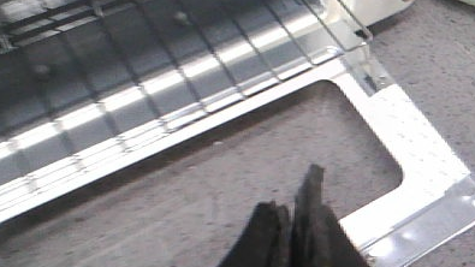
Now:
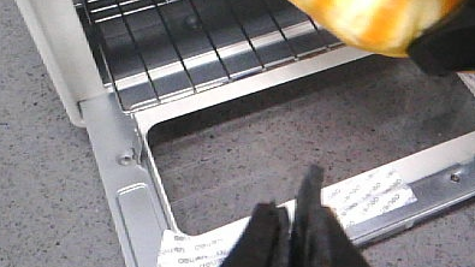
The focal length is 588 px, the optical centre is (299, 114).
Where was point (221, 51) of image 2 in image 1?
[82, 115]
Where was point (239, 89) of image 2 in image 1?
[106, 165]
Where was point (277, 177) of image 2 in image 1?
[162, 266]
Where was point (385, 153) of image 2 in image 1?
hidden
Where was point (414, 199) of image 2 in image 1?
out of view
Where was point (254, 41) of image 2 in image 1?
[123, 98]
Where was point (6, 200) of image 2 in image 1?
out of view
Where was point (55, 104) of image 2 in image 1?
out of view
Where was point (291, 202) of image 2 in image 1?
out of view
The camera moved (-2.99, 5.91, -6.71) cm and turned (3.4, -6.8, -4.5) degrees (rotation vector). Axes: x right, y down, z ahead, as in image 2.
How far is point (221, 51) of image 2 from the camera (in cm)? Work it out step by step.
In image 1: (82, 115)
Lens distortion: small
Corrected for the turn = (82, 115) rotated by (-3.4, 6.8, 4.5) degrees = (157, 136)
Shift in y = 136 - 51 = 85 px
Pixels from centre = 136 - 114 = 22 px
Depth = (focal length * move down - pixels from centre * move ahead) / shift = (588 * 5.91 - 22 * (-6.71)) / 85 = (3475.08 - (-147.62)) / 85 = 3622.7 / 85 = 42.6 cm
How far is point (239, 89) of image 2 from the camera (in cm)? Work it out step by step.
In image 1: (106, 165)
Lens distortion: small
Corrected for the turn = (106, 165) rotated by (-3.4, 6.8, 4.5) degrees = (175, 186)
Shift in y = 186 - 89 = 97 px
Pixels from centre = 186 - 114 = 72 px
Depth = (focal length * move down - pixels from centre * move ahead) / shift = (588 * 5.91 - 72 * (-6.71)) / 97 = (3475.08 - (-483.12)) / 97 = 3958.2 / 97 = 40.8 cm
